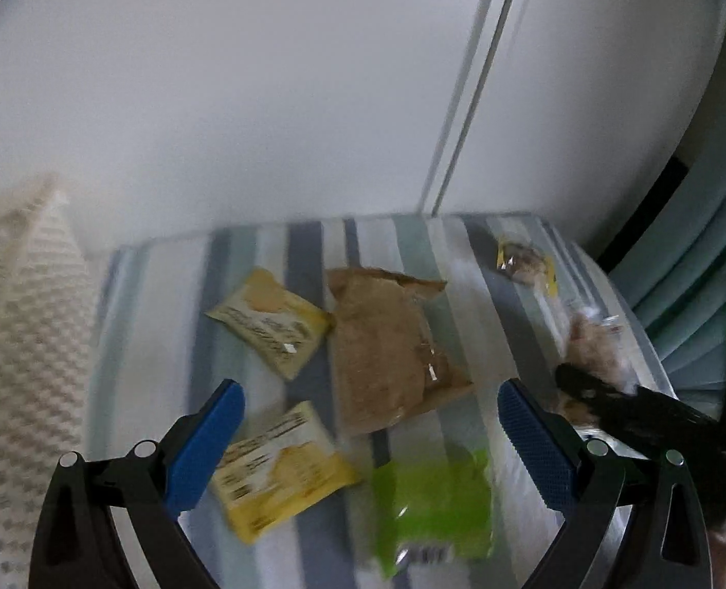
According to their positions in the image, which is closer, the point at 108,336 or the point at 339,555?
the point at 339,555

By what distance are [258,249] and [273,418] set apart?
5.22 inches

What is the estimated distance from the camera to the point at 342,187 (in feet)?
0.83

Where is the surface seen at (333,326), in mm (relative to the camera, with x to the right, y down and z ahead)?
(-19, 21, 209)

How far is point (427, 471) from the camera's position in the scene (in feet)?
0.48

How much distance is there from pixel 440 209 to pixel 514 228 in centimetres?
8.5

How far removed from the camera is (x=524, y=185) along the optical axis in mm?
299

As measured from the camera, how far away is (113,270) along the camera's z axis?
20.5cm

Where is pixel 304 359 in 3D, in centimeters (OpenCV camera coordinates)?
(-3.6, 4.0, 19.3)

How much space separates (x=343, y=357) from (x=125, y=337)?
0.16 m

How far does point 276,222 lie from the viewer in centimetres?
25.9

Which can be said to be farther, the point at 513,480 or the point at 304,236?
the point at 304,236

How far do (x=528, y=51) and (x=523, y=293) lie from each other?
0.21m

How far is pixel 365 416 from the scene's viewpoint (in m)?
0.18

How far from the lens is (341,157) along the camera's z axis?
0.754 ft

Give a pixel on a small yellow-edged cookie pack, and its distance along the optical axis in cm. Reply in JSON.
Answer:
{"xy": [526, 263], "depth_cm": 25.3}

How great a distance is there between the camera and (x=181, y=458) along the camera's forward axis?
62mm

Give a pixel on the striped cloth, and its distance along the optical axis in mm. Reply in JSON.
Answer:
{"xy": [321, 548], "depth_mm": 128}

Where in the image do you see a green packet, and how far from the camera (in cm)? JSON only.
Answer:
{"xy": [434, 502], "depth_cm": 13.3}

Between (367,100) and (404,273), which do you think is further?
(404,273)

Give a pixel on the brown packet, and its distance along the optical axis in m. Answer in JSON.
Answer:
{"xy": [393, 353], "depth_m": 0.178}
